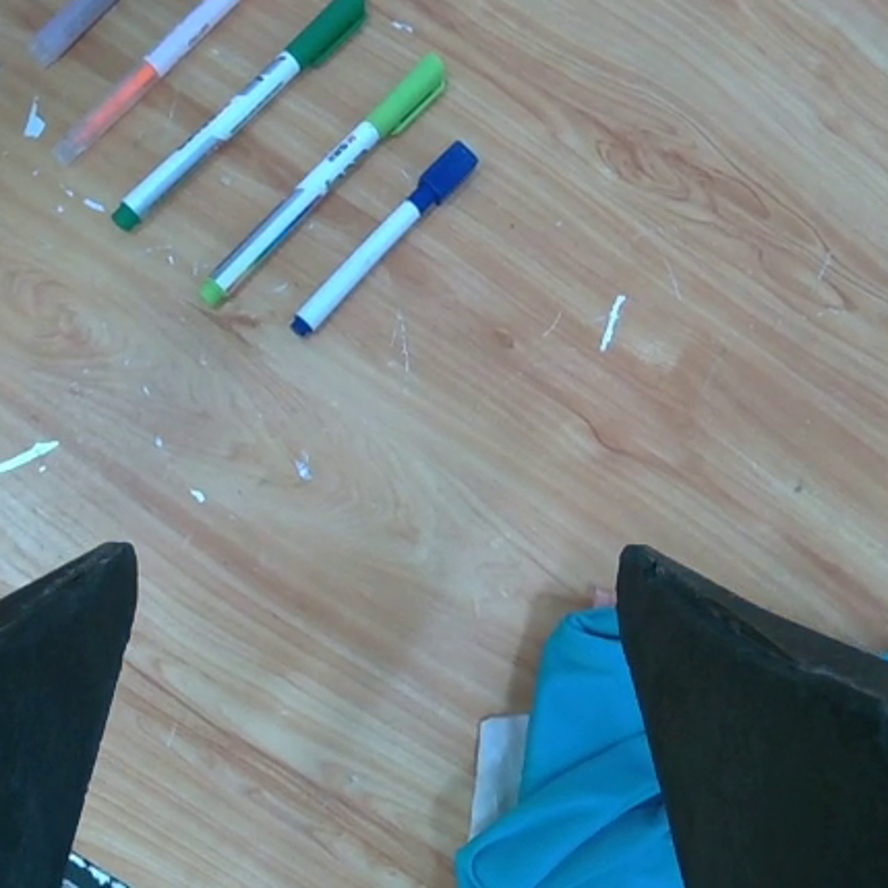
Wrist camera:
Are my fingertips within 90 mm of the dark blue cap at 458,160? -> No
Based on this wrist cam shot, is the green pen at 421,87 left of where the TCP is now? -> No
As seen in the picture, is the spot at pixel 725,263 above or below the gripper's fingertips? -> Above
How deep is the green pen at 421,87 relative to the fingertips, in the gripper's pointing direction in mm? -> 251
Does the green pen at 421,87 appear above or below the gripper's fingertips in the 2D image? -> Above
